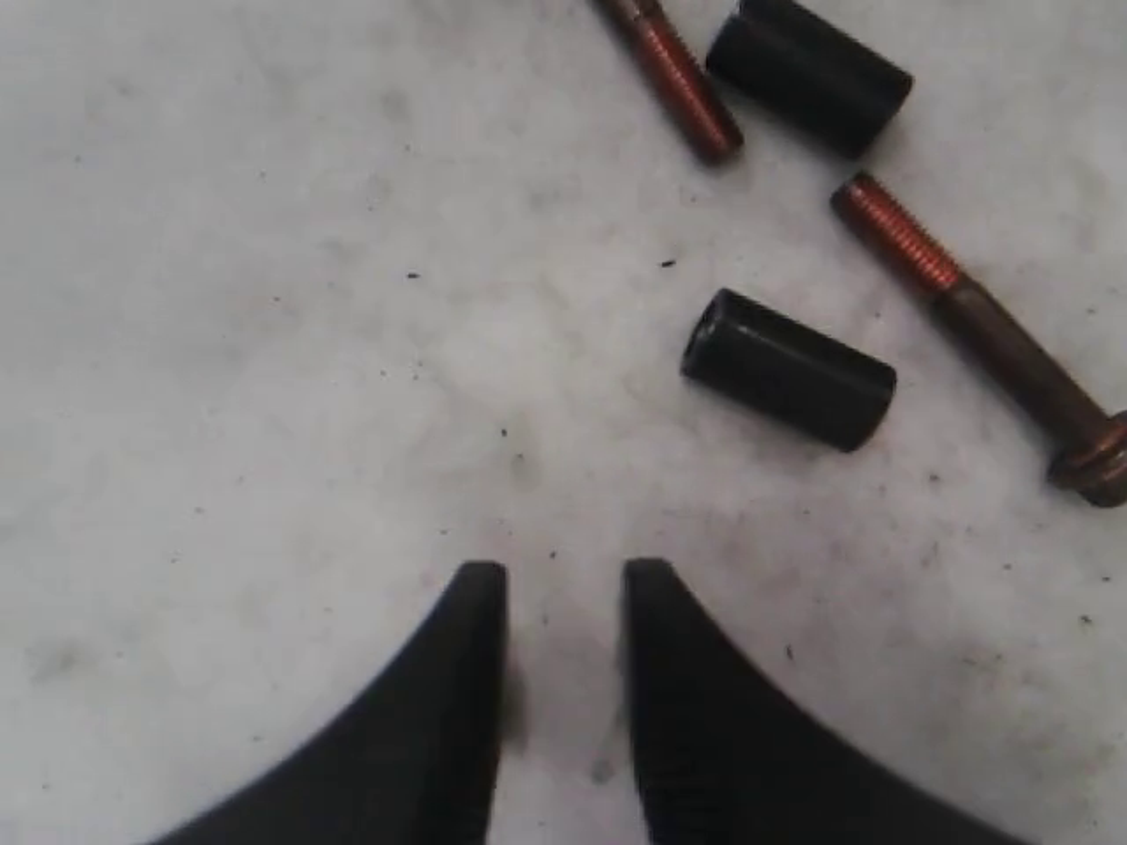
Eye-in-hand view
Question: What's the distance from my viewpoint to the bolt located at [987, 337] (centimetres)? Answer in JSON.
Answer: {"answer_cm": 15.8}

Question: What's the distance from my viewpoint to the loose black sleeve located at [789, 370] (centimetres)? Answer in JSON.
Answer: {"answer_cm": 14.9}

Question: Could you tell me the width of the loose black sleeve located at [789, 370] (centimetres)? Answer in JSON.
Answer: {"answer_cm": 1.7}

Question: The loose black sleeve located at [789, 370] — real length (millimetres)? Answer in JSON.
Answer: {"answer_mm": 36}

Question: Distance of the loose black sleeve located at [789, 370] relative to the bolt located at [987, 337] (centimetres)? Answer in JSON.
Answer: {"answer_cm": 4.0}

